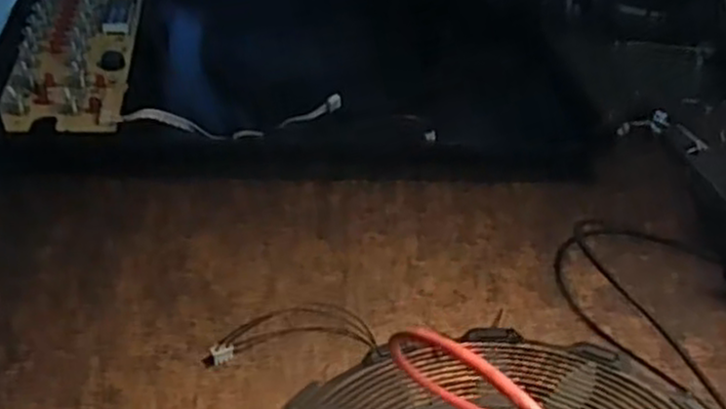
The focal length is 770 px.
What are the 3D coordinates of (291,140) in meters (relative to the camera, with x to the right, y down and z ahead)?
(-0.043, -0.038, 0.458)

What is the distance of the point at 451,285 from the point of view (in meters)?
0.400

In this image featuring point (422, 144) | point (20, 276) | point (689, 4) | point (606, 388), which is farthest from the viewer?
point (689, 4)

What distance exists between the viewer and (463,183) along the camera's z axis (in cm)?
46.6

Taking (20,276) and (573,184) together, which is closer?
(20,276)

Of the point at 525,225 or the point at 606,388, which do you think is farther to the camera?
the point at 525,225

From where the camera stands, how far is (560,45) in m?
0.584

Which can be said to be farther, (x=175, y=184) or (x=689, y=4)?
(x=689, y=4)

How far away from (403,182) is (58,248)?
0.645ft

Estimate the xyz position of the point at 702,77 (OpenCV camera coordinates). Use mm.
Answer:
(257, -96, 596)

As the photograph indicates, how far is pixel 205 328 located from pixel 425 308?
109 millimetres

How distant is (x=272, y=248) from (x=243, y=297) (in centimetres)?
3.8

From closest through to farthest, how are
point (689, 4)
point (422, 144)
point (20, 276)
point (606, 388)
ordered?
point (606, 388), point (20, 276), point (422, 144), point (689, 4)

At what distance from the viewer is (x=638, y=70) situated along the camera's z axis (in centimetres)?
59.3

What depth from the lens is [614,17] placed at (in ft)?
2.074

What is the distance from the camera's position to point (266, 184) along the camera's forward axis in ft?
1.448

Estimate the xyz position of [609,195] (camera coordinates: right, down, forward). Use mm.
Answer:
(149, -5, 471)

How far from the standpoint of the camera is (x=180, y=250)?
39.6cm

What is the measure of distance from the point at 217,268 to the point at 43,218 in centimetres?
9.8

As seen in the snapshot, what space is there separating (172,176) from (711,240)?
0.307 m

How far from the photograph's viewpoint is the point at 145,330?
355 millimetres

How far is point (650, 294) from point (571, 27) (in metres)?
0.274

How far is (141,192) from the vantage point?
1.378 feet
